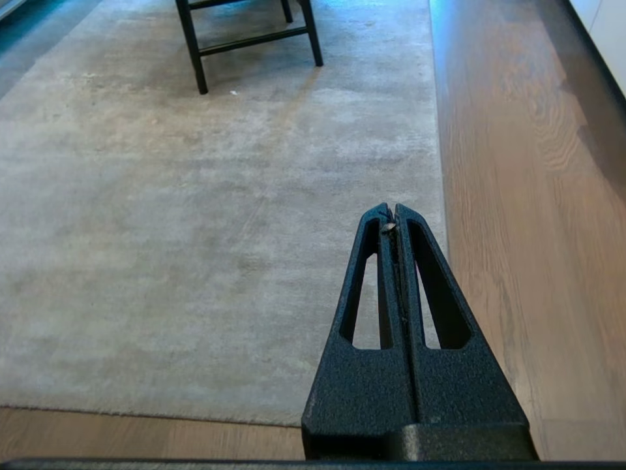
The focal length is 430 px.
Input: Depth estimate for the surface at (618,117), please. In m, please. Format: JSON
Output: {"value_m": 1.138}
Input: What's the distance from my viewpoint to the surface at (262,354)? In m, please. Format: JSON
Output: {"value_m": 0.814}
Input: Tell me: the surface at (92,305) or the surface at (553,81), which is nearer the camera? Format: JSON
Output: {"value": "surface at (92,305)"}
Input: Can you tell me which is farther away, the surface at (373,56) or the surface at (287,172)? Format: JSON
Output: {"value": "surface at (373,56)"}
Input: How far off is the surface at (574,296) from whoever took this picture? In m, please. Format: JSON
Output: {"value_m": 0.802}
